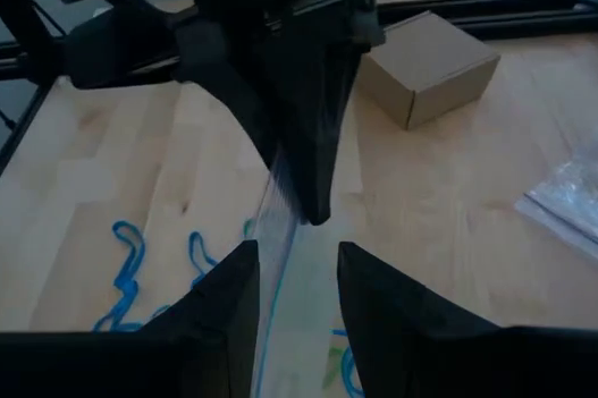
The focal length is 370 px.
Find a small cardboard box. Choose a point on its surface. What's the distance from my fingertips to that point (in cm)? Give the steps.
Where the fingertips would meet: at (295, 258), depth ≈ 10.9 cm
Small cardboard box: at (427, 73), depth ≈ 36.4 cm
Forward = object depth - fingertip depth = 36.4 - 10.9 = 25.5 cm
Right of the fingertips ≈ 15.5 cm
Down from the fingertips ≈ -14.0 cm
Straight-line distance = √(forward² + right² + down²) = √(25.5² + 15.5² + (-14.0)²) = 33.0 cm
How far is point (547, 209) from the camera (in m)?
0.318
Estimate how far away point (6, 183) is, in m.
0.432
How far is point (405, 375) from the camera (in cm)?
6.2
